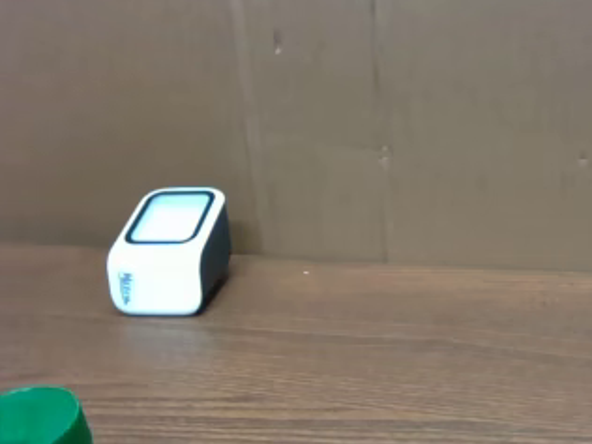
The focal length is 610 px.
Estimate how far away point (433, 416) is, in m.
0.413
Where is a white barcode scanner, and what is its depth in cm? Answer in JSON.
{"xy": [171, 251], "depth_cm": 54.9}
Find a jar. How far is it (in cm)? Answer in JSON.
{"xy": [15, 437], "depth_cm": 27.8}
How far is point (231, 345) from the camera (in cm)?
51.3
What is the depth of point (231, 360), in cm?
49.1
